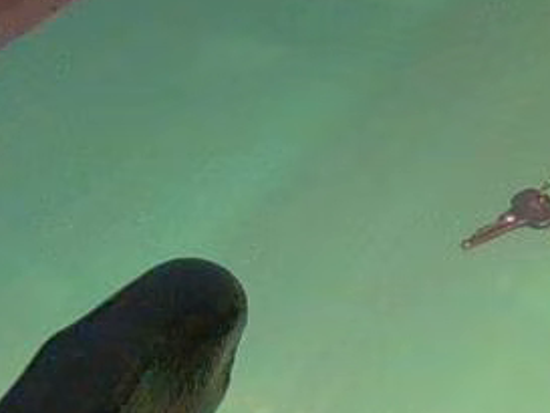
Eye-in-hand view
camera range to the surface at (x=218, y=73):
0.506 meters.
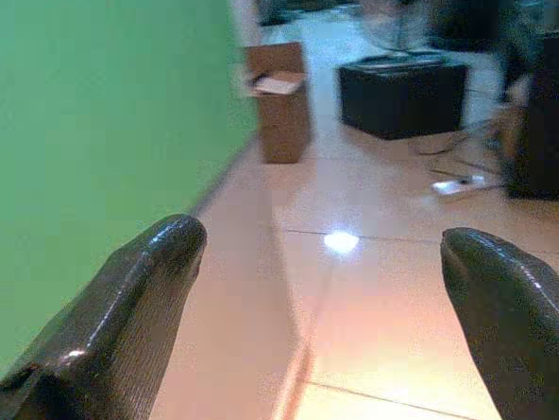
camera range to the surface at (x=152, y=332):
0.074 meters.
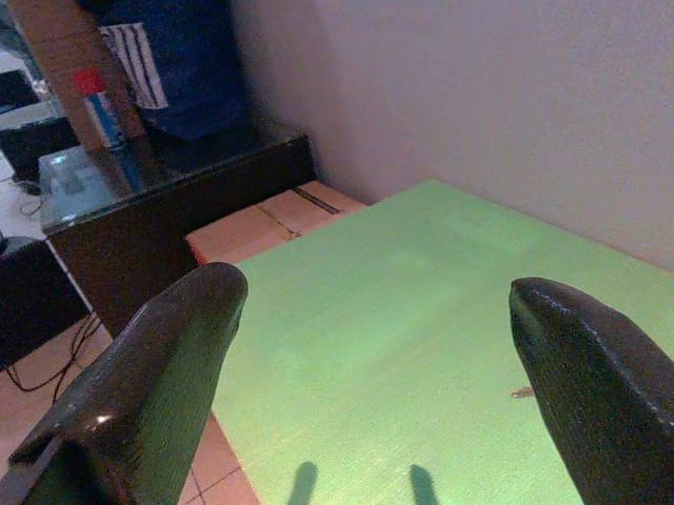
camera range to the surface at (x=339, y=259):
0.534 meters.
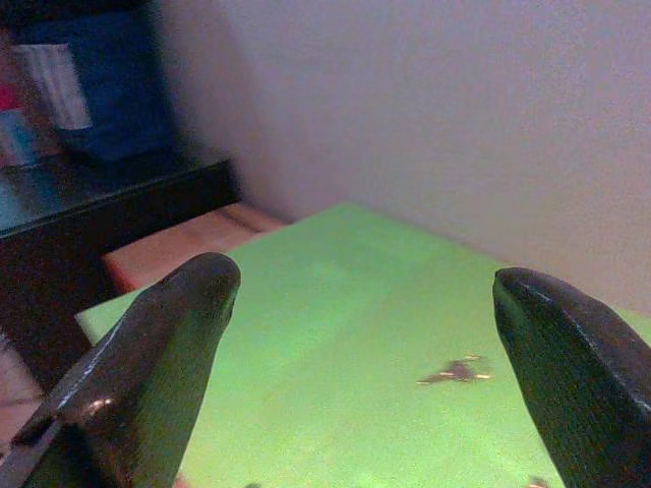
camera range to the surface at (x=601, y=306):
0.074 meters.
